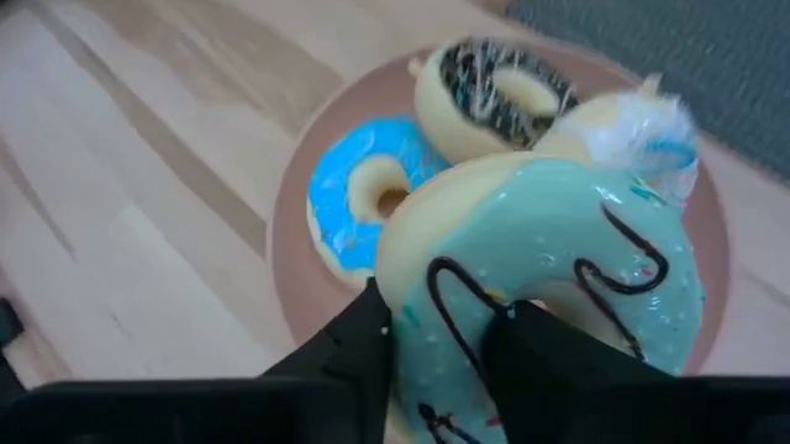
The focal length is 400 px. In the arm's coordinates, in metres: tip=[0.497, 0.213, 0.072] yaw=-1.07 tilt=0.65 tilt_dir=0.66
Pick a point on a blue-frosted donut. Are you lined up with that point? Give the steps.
Blue-frosted donut: pixel (358, 196)
Going straight down, the gripper lands at: (435, 294)
Error right in the picture ≈ -0.032 m
Error up in the picture ≈ 0.046 m
Picture right, in the arm's axes = (cos(yaw), sin(yaw)) = (cos(-1.07), sin(-1.07)) = (0.480, -0.877)
Picture up, in the arm's axes = (-sin(yaw), cos(yaw)) = (0.877, 0.480)
Move = error right × picture right + error up × picture up = -0.032 × (0.480, -0.877) + 0.046 × (0.877, 0.480) = (0.025, 0.050) m
Goal = tip + move = (0.497, 0.213) + (0.025, 0.050) = (0.522, 0.263) m
Length of the move = √(0.025² + 0.050²) = 0.056 m
Lined up (within 0.02 m)? 0.056 ≥ 0.02, so no
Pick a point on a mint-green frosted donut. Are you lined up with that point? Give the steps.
Mint-green frosted donut: pixel (542, 247)
Going straight down, the gripper lands at: (435, 294)
Error right in the picture ≈ 0.022 m
Error up in the picture ≈ 0.005 m
Picture right, in the arm's axes = (cos(yaw), sin(yaw)) = (cos(-1.07), sin(-1.07)) = (0.480, -0.877)
Picture up, in the arm's axes = (-sin(yaw), cos(yaw)) = (0.877, 0.480)
Move = error right × picture right + error up × picture up = 0.022 × (0.480, -0.877) + 0.005 × (0.877, 0.480) = (0.015, -0.017) m
Goal = tip + move = (0.497, 0.213) + (0.015, -0.017) = (0.512, 0.196) m
Length of the move = √(0.015² + (-0.017)²) = 0.023 m
Lined up (within 0.02 m)? 0.023 ≥ 0.02, so no
